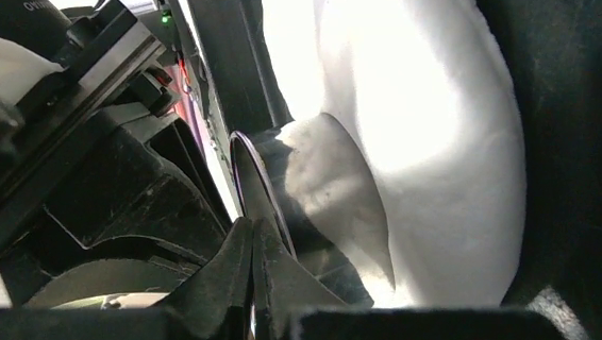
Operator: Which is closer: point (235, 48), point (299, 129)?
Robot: Point (299, 129)
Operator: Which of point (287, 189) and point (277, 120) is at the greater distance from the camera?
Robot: Point (277, 120)
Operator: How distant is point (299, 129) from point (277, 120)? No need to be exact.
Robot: 3 inches
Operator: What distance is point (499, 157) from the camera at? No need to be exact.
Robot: 3 inches
